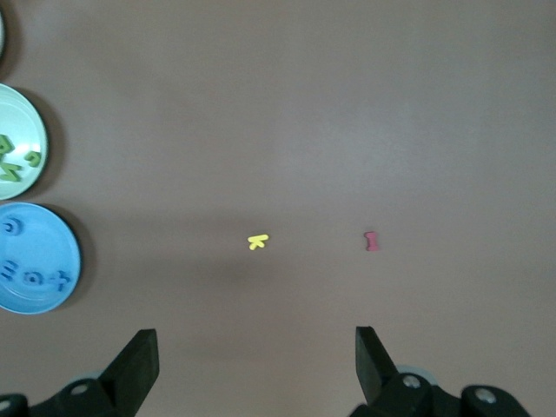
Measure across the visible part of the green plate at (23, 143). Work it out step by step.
Physical span ≈ 15.9 cm
Edges: (23, 96), (23, 191)
Span in pixels = 191 − 96 = 95 px
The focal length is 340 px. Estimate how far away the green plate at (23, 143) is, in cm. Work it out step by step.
Distance from the camera = focal length × physical span ÷ span in pixels = 340 × 15.9 ÷ 95 = 56.9 cm
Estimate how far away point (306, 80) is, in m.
0.551
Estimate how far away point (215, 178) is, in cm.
57.4
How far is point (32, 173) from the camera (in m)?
0.579
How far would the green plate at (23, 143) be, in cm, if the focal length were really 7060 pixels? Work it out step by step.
Distance from the camera = focal length × physical span ÷ span in pixels = 7060 × 15.9 ÷ 95 = 1181.6 cm
